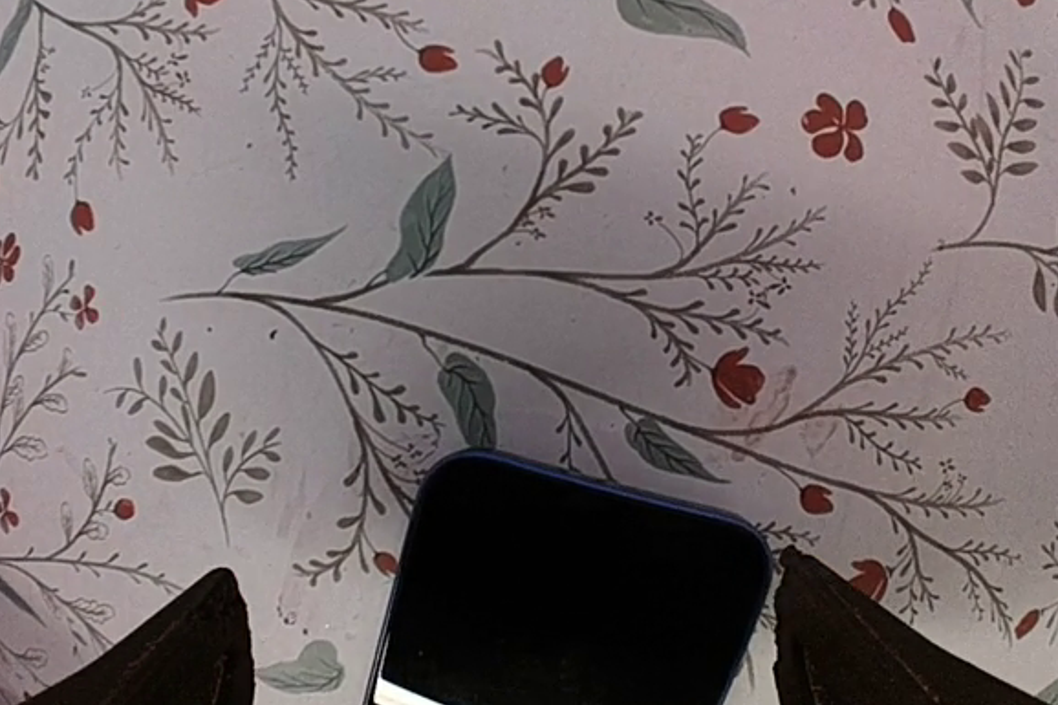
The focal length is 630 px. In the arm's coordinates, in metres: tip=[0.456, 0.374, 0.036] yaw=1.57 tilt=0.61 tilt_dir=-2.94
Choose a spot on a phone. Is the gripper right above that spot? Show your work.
Phone: pixel (564, 601)
Going straight down, the gripper lands at: (524, 576)
Offset right in the image ≈ 0.007 m
Offset up in the image ≈ -0.006 m
Image right, in the arm's axes = (cos(yaw), sin(yaw)) = (cos(1.57), sin(1.57)) = (0.001, 1.000)
Image up, in the arm's axes = (-sin(yaw), cos(yaw)) = (-1.000, 0.001)
Move = offset right × image right + offset up × image up = 0.007 × (0.001, 1.000) + (-0.006) × (-1.000, 0.001) = (0.006, 0.007) m
New position = tip + move = (0.456, 0.374) + (0.006, 0.007) = (0.462, 0.381) m
Length of the move = √(0.006² + 0.007²) = 0.009 m
Lined up (within 0.02 m)? 0.009 < 0.02, so yes
